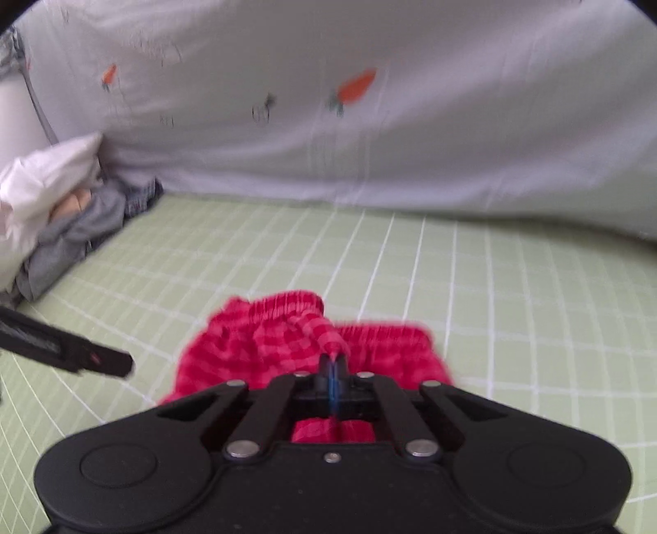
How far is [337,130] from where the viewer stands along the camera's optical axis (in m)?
0.33

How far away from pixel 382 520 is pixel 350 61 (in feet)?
1.19

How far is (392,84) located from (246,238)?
0.25 meters

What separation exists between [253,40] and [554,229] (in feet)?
1.46

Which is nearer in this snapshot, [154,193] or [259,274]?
[259,274]

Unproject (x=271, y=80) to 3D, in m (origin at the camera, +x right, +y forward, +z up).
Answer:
(-0.082, 0.314, 0.254)

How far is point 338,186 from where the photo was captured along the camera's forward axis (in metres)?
0.38

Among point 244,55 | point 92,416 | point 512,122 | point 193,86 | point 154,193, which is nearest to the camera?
point 92,416

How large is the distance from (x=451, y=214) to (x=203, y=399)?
14.11 inches

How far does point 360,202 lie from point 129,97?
0.47 metres

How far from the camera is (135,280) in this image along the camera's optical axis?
33.9cm

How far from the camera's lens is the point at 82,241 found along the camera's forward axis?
1.390 feet

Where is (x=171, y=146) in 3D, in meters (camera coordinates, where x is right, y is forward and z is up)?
(-0.302, 0.459, 0.251)

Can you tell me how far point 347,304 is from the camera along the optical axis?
271mm

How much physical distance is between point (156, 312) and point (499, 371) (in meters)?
0.34

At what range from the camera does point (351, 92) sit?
296 millimetres

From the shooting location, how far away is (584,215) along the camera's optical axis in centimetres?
27.2

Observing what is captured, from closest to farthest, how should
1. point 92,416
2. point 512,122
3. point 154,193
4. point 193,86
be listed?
point 92,416 → point 512,122 → point 193,86 → point 154,193

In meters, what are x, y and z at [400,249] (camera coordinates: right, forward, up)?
(0.068, 0.320, 0.036)

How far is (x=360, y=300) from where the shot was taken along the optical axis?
27.4 centimetres

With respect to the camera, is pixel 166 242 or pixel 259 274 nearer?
pixel 259 274

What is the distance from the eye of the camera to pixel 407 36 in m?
0.23

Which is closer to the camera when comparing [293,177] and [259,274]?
[259,274]
